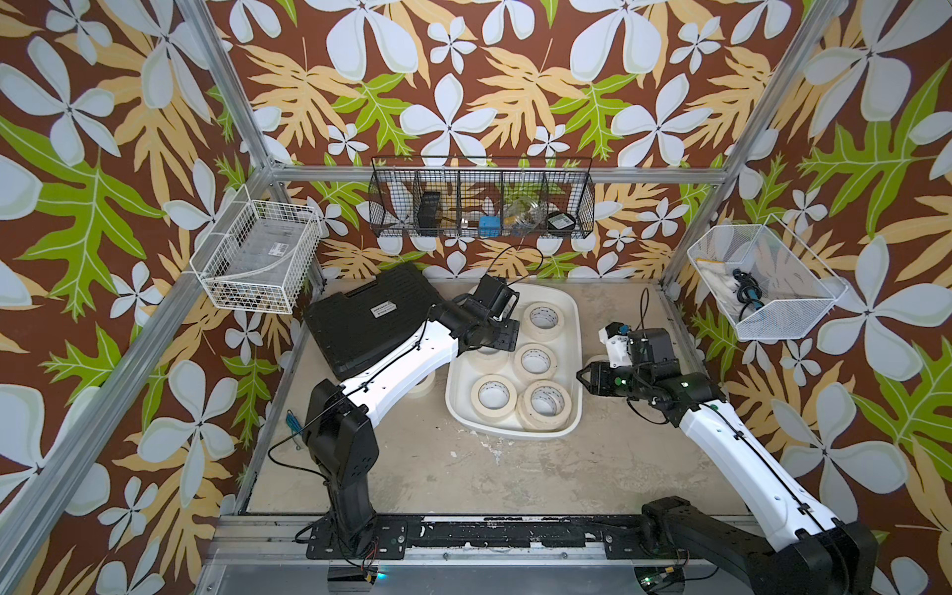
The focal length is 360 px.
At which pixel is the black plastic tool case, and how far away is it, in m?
(391, 305), 1.068 m
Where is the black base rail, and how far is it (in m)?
(582, 537), 0.758 m
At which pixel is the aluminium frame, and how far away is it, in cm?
(305, 567), 72.1 cm
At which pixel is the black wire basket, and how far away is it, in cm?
(553, 197), 100.4 cm
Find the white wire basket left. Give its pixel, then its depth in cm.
(261, 256), 80.2 cm
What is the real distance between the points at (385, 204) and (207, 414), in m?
0.650
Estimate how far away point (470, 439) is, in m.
0.895
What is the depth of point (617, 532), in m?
0.758
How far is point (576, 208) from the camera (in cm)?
102.1
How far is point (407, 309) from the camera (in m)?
1.067
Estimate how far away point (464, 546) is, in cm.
74.8
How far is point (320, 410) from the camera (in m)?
0.470
